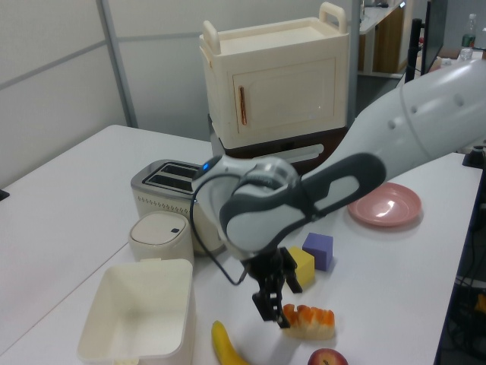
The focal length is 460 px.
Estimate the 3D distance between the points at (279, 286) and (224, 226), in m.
0.238
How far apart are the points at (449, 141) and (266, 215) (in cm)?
25.7
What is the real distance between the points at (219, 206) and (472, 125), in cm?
39.8
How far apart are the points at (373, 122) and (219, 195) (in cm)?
28.1
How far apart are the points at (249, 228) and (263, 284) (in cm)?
22.4
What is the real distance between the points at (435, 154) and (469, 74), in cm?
10.6
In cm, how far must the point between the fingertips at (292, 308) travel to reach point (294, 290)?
4.4
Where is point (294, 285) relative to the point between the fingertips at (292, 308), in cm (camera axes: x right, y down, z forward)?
0.6, -4.0, 2.5
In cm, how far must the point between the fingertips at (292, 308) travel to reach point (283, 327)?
5.6
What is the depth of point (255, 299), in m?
0.838
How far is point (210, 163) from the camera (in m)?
0.778
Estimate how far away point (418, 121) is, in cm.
58.0
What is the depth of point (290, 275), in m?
0.913
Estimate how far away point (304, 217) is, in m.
0.648
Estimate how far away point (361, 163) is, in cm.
59.9
